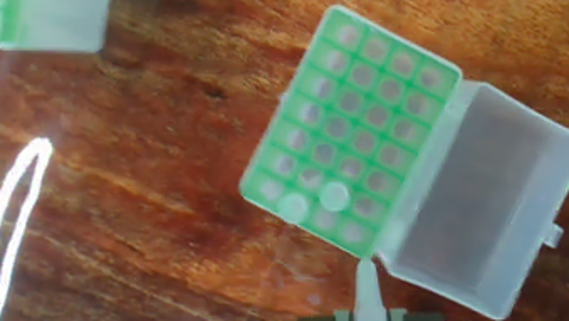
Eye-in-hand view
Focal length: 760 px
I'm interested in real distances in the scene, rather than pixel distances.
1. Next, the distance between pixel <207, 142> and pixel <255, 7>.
Around 10.8 cm
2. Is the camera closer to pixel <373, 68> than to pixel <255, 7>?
Yes
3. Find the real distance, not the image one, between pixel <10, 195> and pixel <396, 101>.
Around 33.4 cm
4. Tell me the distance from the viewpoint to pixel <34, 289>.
Around 61.9 cm
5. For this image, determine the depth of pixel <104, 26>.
Around 58.8 cm
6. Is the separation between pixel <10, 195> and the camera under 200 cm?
Yes
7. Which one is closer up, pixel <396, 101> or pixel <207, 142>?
Pixel <396, 101>
